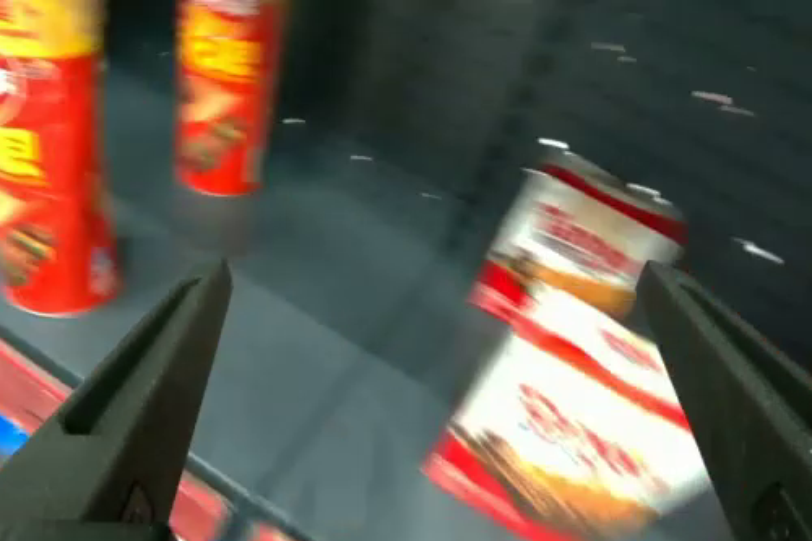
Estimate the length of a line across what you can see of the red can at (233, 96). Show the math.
Real span ≈ 6.9 cm
Endpoints: (181, 96), (272, 97)
Span in the image = √((272 - 181)² + (97 - 96)²) = 91 px
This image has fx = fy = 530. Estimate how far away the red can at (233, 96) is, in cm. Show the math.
Depth = focal length · real span / span in the image = 530 · 6.9 / 91 = 40.2 cm
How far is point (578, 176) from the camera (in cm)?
42.4
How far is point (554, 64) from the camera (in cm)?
40.4
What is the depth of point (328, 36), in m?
0.469
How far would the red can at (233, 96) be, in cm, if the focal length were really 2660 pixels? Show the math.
Depth = focal length · real span / span in the image = 2660 · 6.9 / 91 = 201.7 cm
